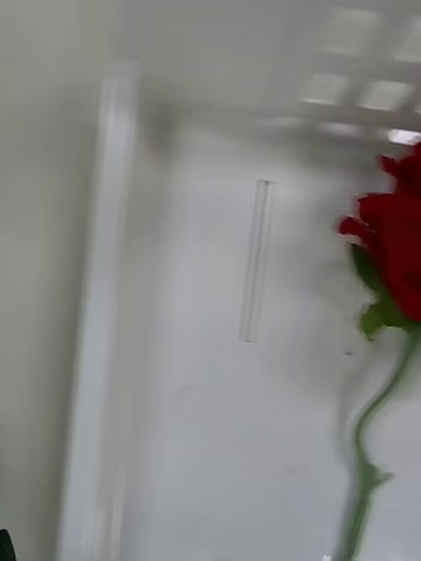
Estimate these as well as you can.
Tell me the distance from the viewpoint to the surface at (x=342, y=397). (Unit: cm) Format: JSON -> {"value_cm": 22}
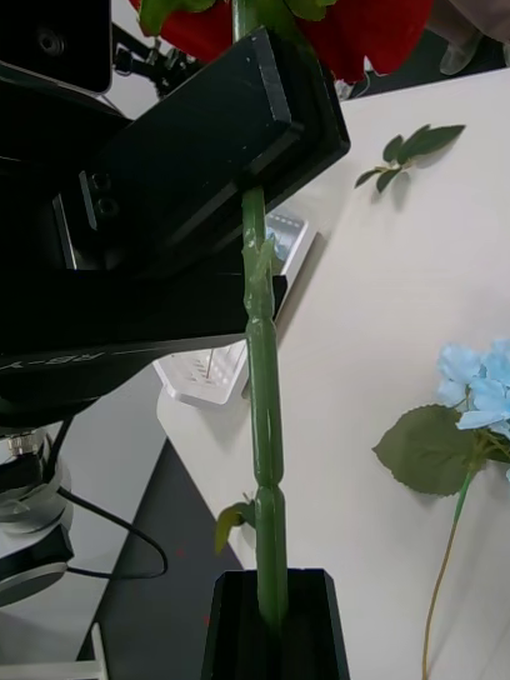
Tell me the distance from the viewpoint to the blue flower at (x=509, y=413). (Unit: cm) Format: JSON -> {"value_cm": 35}
